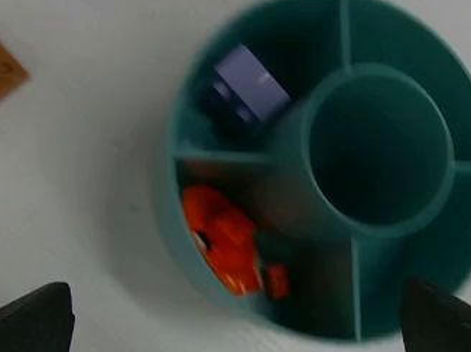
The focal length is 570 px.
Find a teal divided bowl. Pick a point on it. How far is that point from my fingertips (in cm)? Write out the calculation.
Where the fingertips would meet: pixel (235, 292), depth ≈ 14.9 cm
Teal divided bowl: pixel (470, 201), depth ≈ 26.3 cm
Ahead = object depth - fingertip depth = 26.3 - 14.9 = 11.4 cm
Right of the fingertips ≈ 10.4 cm
Down from the fingertips ≈ -2.7 cm
Total distance = sqrt(ahead^2 + right^2 + down^2) = sqrt(11.4^2 + 10.4^2 + (-2.7)^2) = 15.7 cm
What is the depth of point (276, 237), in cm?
27.0
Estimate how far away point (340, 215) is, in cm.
20.0
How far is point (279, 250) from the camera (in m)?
0.281
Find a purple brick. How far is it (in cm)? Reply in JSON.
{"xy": [246, 85], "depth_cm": 25.7}
